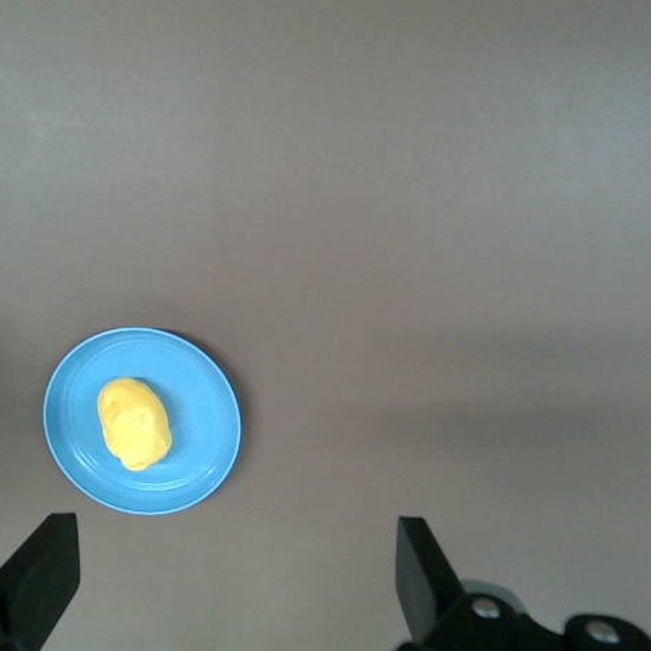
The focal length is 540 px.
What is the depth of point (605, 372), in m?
0.529
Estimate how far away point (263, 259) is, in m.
0.519
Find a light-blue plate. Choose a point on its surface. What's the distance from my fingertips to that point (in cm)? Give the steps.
Where the fingertips would meet: at (243, 528), depth ≈ 16.4 cm
Light-blue plate: at (196, 393), depth ≈ 54.0 cm
Forward = object depth - fingertip depth = 54.0 - 16.4 = 37.6 cm
Right of the fingertips ≈ -7.1 cm
Down from the fingertips ≈ 0.1 cm
Total distance = √(forward² + right² + down²) = √(37.6² + (-7.1)² + 0.1²) = 38.3 cm
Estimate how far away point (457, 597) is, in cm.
11.2
